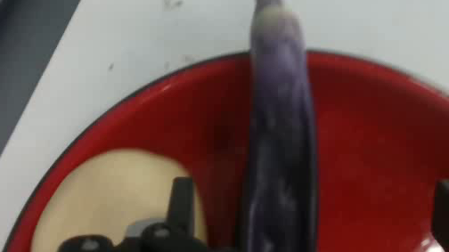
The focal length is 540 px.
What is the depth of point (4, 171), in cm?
29.1
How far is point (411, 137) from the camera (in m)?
0.252
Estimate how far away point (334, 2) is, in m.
0.310
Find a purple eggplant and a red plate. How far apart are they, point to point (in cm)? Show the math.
Purple eggplant: pixel (279, 212), depth ≈ 21.2 cm
Red plate: pixel (394, 134), depth ≈ 25.6 cm
Offset across the image ≈ 6.5 cm
Depth offset = 25.6 - 21.2 = 4.4 cm
Distance = sqrt(offset across the image^2 + depth offset^2) = sqrt(6.5^2 + 4.4^2) = 7.8 cm
